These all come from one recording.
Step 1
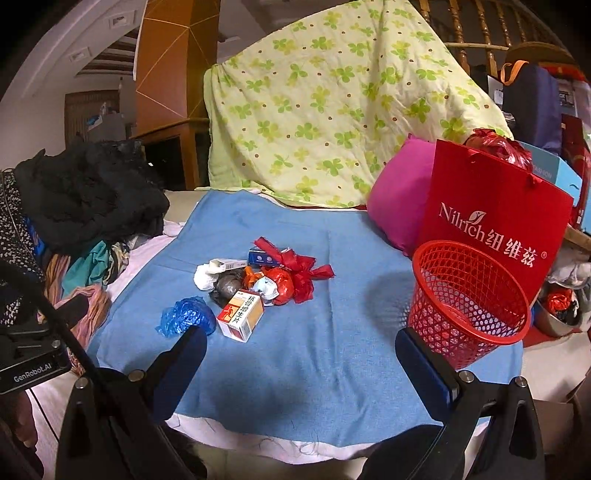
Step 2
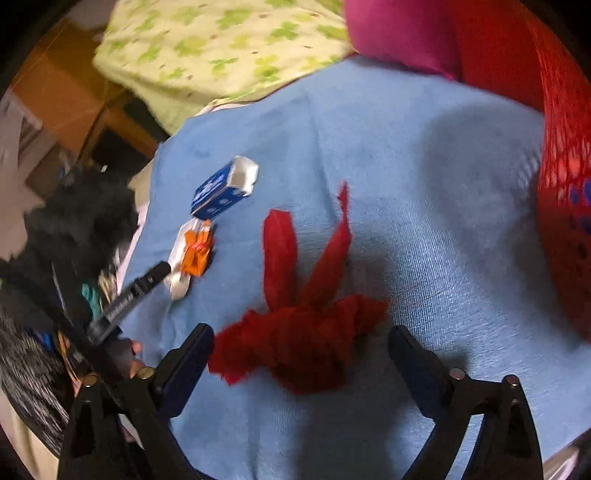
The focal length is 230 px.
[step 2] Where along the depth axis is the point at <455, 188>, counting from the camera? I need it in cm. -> roughly 13.4 centimeters
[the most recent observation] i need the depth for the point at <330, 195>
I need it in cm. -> roughly 18.8 centimeters
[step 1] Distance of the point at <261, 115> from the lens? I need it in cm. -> roughly 99.8 centimeters
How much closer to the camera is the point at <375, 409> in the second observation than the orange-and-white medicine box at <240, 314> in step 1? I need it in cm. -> 24.6 centimeters
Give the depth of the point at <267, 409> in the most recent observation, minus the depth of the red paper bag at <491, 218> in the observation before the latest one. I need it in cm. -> -17.3 centimeters
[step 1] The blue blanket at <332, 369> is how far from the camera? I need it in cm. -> roughly 31.1 centimeters
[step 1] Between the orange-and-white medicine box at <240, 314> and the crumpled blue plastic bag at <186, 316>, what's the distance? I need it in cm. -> roughly 9.2 centimeters
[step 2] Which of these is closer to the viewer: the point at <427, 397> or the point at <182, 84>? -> the point at <427, 397>
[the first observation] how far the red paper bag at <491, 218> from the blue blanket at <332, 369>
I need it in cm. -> roughly 39.9 centimeters
